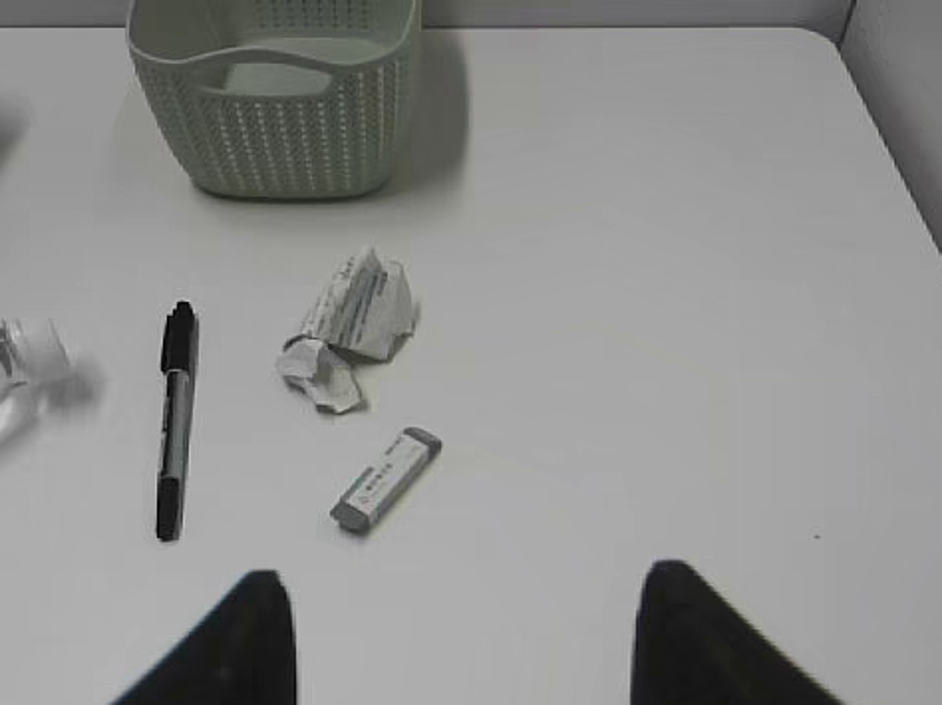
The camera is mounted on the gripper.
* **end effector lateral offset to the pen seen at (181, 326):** left 13.4 centimeters
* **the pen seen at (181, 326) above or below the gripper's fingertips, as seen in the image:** above
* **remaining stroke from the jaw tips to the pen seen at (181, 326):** 36.0 centimeters
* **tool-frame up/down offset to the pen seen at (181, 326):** down 7.3 centimeters
